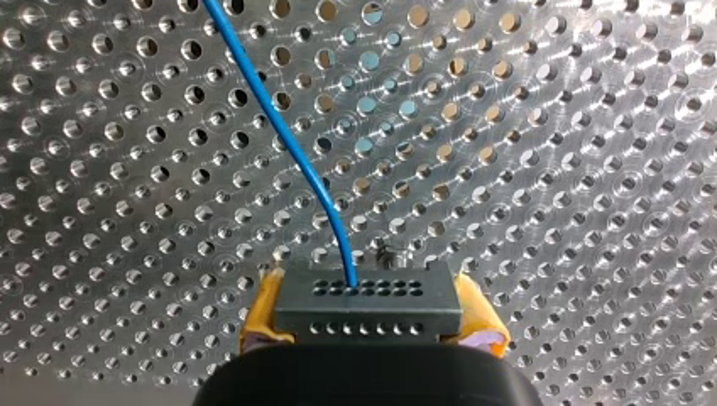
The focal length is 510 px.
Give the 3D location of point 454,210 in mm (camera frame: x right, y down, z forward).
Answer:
(48, -3, 263)

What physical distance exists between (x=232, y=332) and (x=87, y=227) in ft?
0.32

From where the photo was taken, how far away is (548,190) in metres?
0.26

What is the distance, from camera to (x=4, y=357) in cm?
30.4

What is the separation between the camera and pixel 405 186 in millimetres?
261

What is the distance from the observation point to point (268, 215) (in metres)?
0.26

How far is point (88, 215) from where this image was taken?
266 millimetres

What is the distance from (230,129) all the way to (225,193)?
35 mm

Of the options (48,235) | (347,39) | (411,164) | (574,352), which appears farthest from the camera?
(574,352)

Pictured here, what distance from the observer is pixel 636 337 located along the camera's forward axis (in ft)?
0.95

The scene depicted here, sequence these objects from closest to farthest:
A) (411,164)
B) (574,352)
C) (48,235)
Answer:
(411,164)
(48,235)
(574,352)

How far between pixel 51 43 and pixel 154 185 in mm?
77

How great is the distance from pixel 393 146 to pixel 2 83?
7.34 inches

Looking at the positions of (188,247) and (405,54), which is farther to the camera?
(188,247)

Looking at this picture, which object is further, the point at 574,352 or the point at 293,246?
the point at 574,352

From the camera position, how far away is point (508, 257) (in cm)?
27.1

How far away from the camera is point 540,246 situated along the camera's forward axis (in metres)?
0.27

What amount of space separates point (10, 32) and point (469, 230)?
237mm

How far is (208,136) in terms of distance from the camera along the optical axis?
0.25 meters

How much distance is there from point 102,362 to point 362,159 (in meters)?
0.20

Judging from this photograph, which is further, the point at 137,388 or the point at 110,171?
the point at 137,388

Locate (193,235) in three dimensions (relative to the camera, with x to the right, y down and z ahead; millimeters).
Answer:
(-88, 10, 269)

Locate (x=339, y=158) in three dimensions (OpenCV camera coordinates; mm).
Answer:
(-11, -29, 251)
